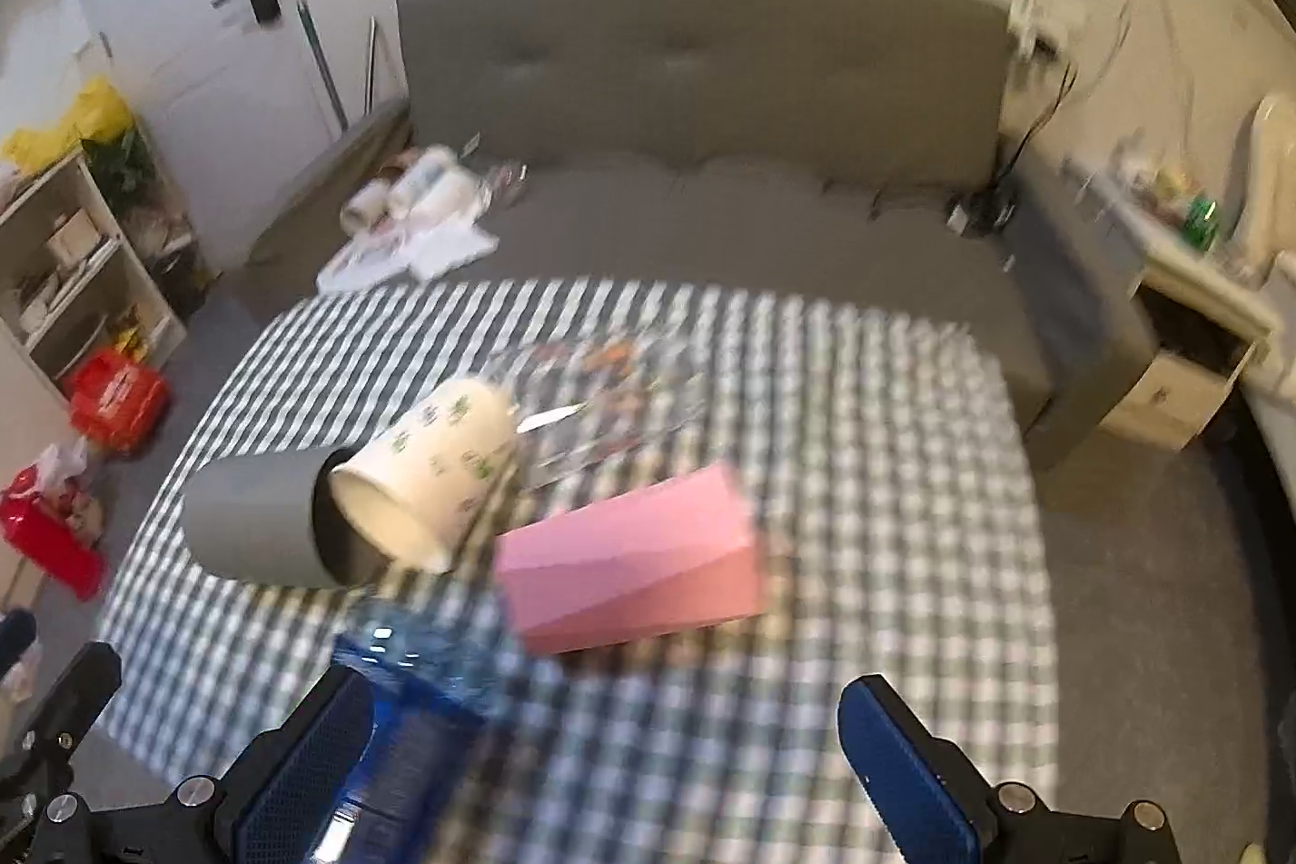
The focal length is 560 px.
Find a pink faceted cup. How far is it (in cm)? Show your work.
Pixel: (637, 561)
Opposite edges: (507, 611), (754, 533)
Size in the image = √((754 − 507)² + (611 − 533)²) = 259 px
Physical size ≈ 9.7 cm
Distance from the camera = focal length × physical size / size in the image = 560 × 9.7 / 259 = 21.0 cm
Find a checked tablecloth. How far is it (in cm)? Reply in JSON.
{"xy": [836, 412], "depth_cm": 30.1}
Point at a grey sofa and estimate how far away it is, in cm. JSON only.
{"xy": [700, 84], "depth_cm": 77.1}
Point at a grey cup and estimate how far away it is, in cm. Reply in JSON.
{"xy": [264, 521], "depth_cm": 22.4}
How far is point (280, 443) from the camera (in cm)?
33.6
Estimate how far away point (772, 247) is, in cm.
73.0
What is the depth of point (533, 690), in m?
0.24
